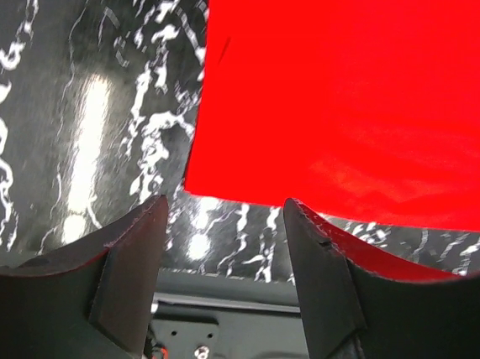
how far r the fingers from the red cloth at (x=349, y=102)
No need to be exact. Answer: 24 cm
